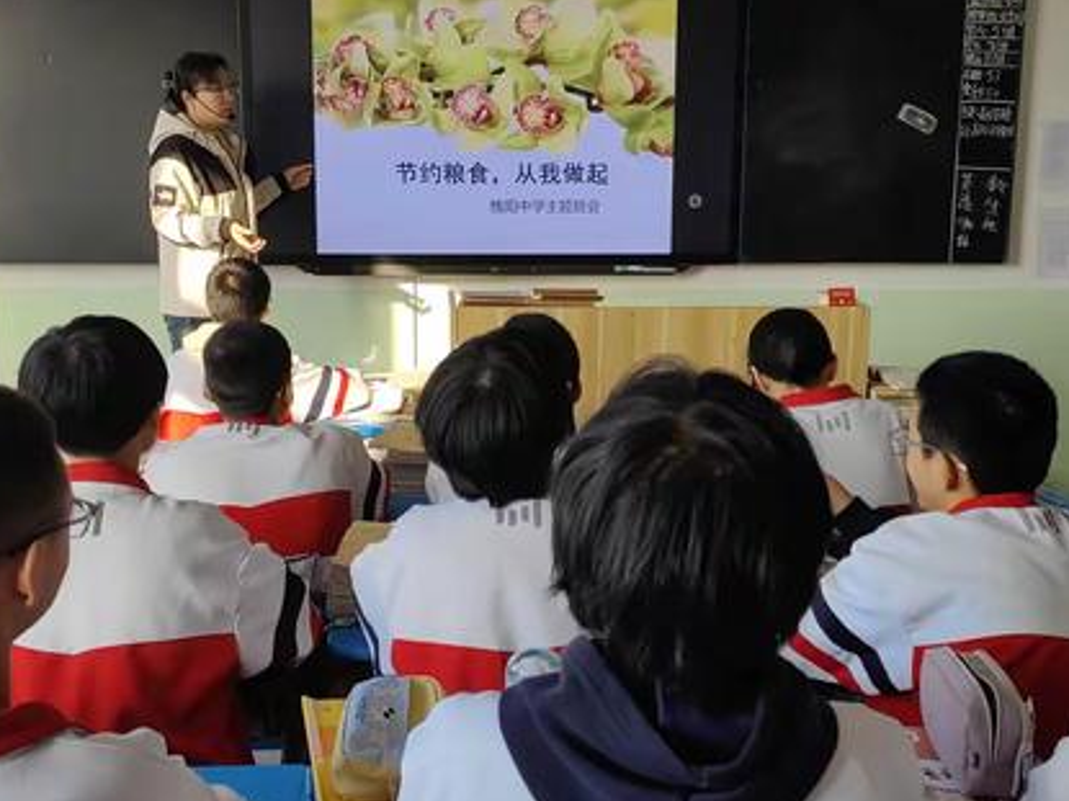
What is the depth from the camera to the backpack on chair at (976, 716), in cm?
136.9
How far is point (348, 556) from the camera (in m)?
2.170
